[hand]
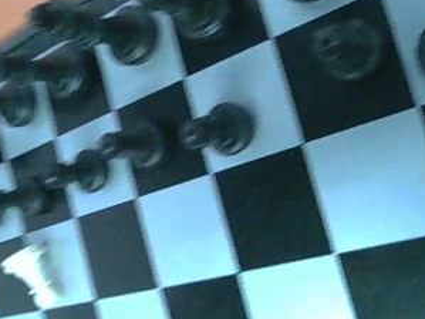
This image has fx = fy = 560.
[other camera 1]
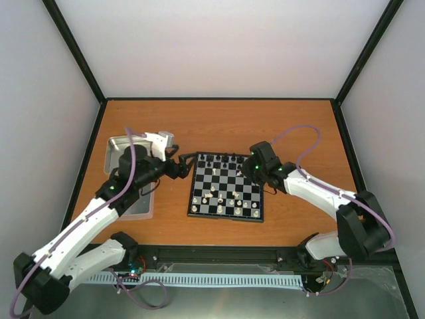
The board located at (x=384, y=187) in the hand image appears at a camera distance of 14.8 cm.
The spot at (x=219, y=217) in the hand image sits 17.4 cm from the camera.
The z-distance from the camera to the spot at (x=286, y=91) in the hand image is 16.1 cm.
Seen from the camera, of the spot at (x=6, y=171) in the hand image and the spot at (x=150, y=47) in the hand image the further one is the spot at (x=6, y=171) in the hand image.
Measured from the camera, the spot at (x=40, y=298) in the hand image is 21.2 cm away.
